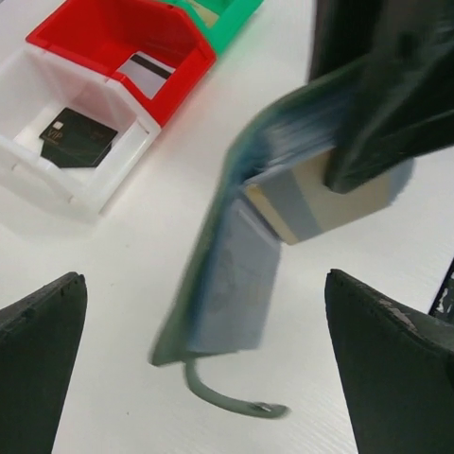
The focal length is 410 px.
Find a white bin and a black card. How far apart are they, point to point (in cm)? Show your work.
White bin: pixel (40, 84), depth: about 48.9 cm
Black card: pixel (77, 137), depth: about 48.7 cm
Offset in the image plane: about 7.9 cm
Depth offset = 48.9 - 48.7 = 0.2 cm
Straight-line distance = sqrt(offset in the image plane^2 + depth offset^2) = sqrt(7.9^2 + 0.2^2) = 7.9 cm
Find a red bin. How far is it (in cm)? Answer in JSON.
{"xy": [134, 40], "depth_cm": 53.1}
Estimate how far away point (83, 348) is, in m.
0.385
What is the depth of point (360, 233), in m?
0.411
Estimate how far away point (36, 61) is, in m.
0.456
